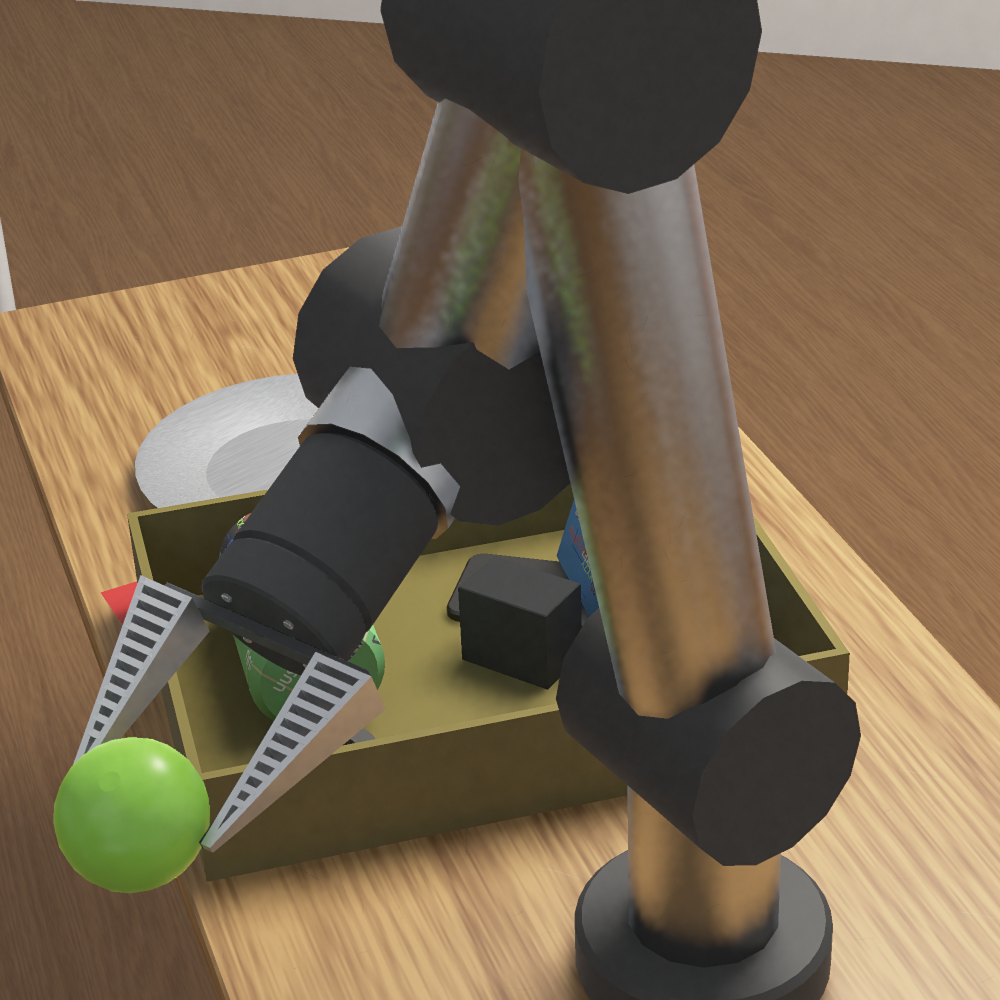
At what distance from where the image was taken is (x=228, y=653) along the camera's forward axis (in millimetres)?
1490

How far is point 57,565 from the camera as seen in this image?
2.725 meters

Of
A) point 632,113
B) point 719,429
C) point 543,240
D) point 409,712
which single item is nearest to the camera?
point 632,113

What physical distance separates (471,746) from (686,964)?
19.7 centimetres

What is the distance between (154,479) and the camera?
5.454ft

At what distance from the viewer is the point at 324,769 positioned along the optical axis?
1.282 metres

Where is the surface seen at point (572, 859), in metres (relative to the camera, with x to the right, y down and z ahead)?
(0.043, 0.211, 1.307)

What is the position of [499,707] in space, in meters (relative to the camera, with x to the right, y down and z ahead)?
(0.000, 0.133, 1.429)

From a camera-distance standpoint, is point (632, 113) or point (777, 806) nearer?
point (632, 113)

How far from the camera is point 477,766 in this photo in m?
1.311

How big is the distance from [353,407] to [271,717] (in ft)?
1.424

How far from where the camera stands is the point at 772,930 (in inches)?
47.00

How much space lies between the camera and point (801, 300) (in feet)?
10.673

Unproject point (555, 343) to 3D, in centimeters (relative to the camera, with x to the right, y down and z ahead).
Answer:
(2.4, -6.8, 96.5)

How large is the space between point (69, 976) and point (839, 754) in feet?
3.933

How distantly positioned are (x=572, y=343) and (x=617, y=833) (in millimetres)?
455

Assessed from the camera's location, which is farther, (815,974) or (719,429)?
(815,974)

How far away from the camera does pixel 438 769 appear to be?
130.5 centimetres

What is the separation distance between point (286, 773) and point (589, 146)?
0.974ft

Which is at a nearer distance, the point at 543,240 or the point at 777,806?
the point at 543,240

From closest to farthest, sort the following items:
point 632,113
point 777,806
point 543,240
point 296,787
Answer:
point 632,113, point 543,240, point 777,806, point 296,787

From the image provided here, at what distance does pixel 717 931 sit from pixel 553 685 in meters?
0.310

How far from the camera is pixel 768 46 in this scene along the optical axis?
4.100 meters
